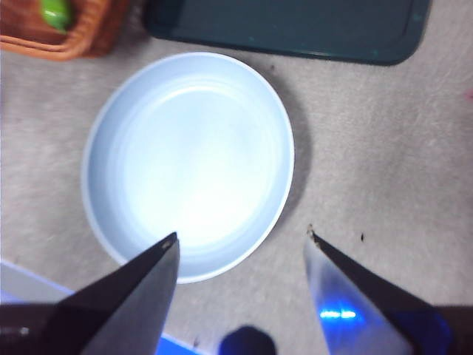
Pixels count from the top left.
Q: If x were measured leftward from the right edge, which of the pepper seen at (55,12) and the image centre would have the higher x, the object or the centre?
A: the object
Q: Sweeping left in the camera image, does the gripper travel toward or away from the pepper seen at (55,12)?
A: toward
